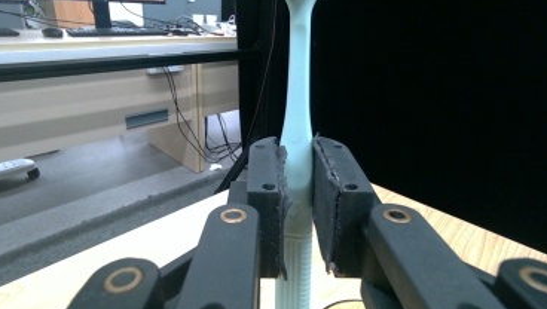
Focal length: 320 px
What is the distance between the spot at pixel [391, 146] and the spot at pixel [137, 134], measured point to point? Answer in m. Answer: ~1.787 m
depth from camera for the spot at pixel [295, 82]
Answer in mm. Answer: ~105 mm
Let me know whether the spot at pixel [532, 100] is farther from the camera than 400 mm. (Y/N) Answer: Y
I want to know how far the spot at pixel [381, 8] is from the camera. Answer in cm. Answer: ~113.5 cm
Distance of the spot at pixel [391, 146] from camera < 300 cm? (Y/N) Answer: Y
